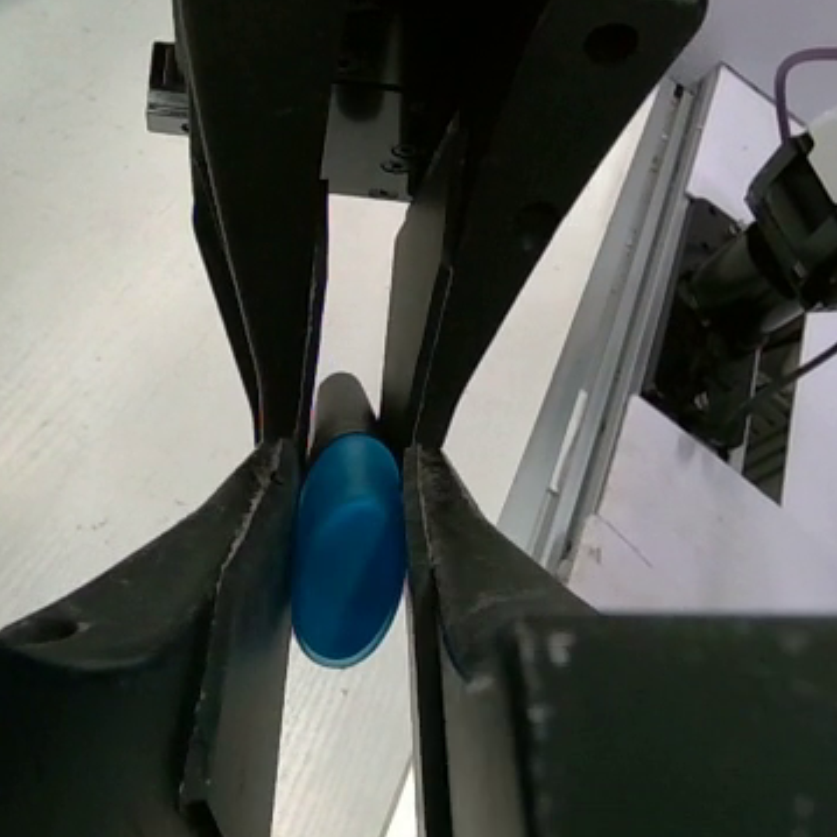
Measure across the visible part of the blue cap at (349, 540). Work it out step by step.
Actual span: about 3.6 cm
Endpoints: (349, 434), (349, 665)
Span in pixels = 665 - 434 = 231 px
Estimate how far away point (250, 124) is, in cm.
12.6
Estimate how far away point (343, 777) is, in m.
0.353
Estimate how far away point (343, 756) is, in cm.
35.8
